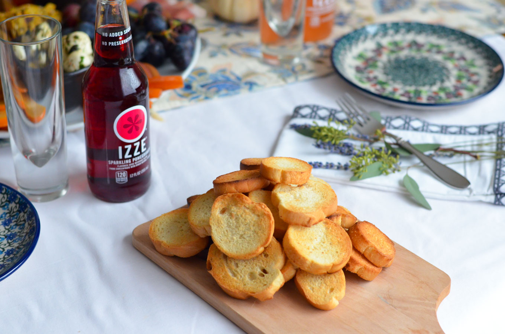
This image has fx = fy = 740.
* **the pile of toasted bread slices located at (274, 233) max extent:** 19.2cm
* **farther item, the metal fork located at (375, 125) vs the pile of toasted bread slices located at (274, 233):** the metal fork
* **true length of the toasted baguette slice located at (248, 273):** 5.6cm
